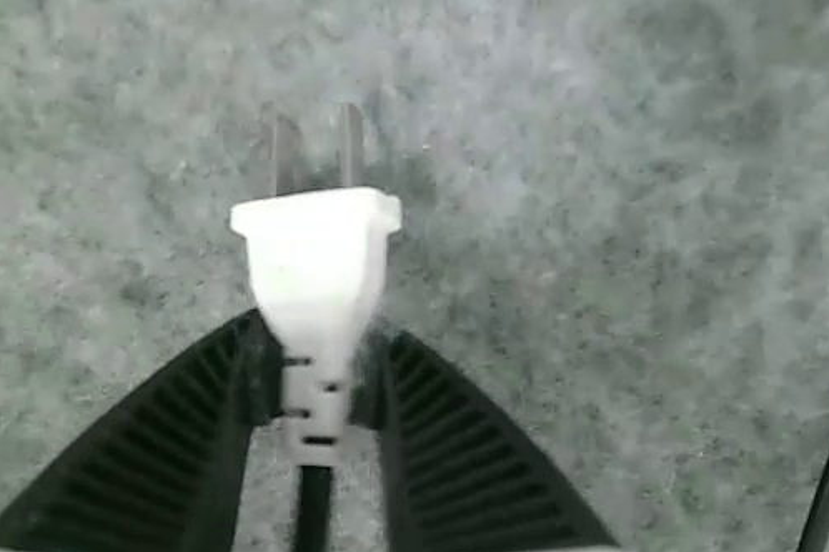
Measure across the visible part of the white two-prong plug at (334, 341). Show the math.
True span ≈ 3.8 cm
Endpoints: (312, 191), (347, 423)
Span in pixels = √((347 − 312)² + (423 − 191)²) = 235 px
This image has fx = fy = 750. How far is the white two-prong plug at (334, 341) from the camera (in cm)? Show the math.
Distance = focal length × true span / span in pixels = 750 × 3.8 / 235 = 12.1 cm
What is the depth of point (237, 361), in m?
0.12
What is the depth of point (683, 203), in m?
0.14
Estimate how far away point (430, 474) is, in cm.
9.4
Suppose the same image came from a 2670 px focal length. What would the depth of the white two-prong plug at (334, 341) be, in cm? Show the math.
Distance = focal length × true span / span in pixels = 2670 × 3.8 / 235 = 43.2 cm
